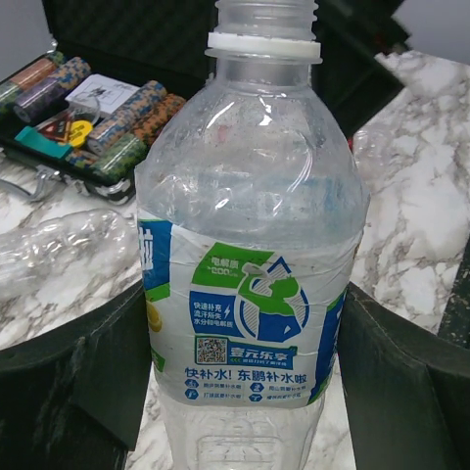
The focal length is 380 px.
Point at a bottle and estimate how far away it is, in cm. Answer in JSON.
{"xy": [254, 195], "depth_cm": 9.7}
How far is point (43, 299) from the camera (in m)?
0.40
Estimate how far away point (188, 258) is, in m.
0.10
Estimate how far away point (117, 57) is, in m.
0.59
